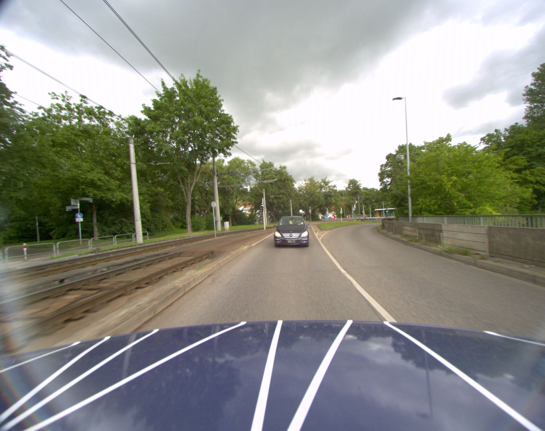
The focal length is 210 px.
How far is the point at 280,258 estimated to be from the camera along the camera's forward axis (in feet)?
28.9

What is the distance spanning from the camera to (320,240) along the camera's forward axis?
14940mm

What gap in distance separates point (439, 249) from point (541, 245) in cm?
355

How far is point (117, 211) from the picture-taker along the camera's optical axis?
71.9ft

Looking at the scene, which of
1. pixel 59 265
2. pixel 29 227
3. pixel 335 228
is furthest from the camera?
pixel 29 227

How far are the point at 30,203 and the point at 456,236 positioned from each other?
2803 centimetres

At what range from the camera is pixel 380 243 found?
12489 mm

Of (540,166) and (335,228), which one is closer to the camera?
(335,228)

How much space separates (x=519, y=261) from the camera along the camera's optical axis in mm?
4736

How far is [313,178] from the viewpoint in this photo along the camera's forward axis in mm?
70824

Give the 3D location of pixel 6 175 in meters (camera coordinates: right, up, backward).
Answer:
(-11.77, 1.78, -9.71)

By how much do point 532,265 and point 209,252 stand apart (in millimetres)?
10046

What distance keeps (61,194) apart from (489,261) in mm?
27193

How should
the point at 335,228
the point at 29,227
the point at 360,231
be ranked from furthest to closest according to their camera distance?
the point at 29,227 → the point at 335,228 → the point at 360,231

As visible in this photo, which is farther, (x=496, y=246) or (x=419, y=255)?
(x=419, y=255)

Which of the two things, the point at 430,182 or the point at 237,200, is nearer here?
the point at 430,182

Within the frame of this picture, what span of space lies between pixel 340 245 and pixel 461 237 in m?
5.99

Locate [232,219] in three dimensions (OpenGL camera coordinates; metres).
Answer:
(-8.64, -0.87, -46.21)

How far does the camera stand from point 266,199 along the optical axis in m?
41.7

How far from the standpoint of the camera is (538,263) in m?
4.34

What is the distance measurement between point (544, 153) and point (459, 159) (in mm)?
39853

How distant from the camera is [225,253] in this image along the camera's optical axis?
920 centimetres

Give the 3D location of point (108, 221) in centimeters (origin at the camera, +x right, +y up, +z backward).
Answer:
(-1610, -61, -2114)
